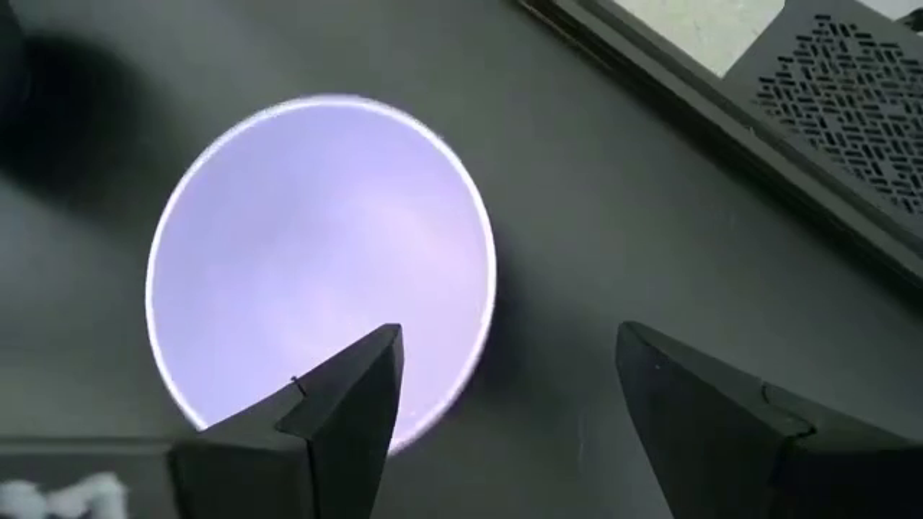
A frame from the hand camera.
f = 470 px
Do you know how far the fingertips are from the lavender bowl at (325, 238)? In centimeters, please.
17.2
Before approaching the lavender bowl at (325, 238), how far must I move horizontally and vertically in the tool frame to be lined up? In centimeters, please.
left: 8.7; down: 2.3
